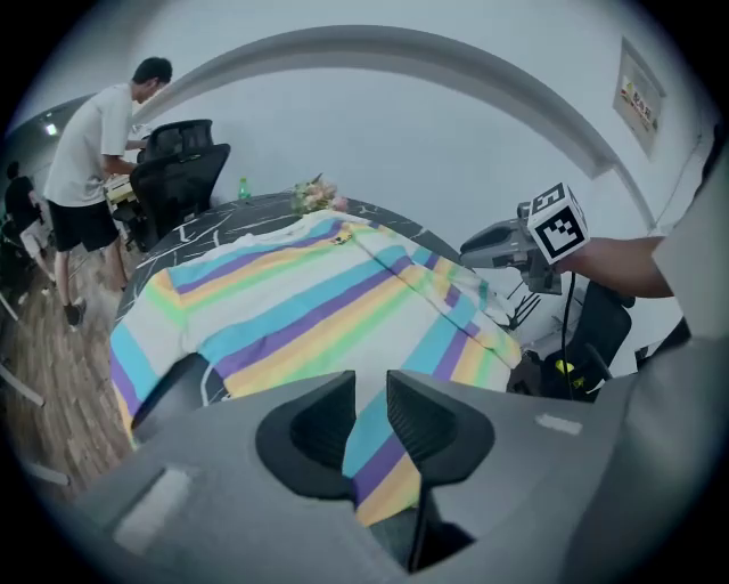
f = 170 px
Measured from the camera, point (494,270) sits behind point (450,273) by fifty-five centimetres.
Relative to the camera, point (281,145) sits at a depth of seventy-seven centimetres.
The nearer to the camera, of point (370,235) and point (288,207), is point (370,235).
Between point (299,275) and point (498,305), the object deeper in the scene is point (498,305).
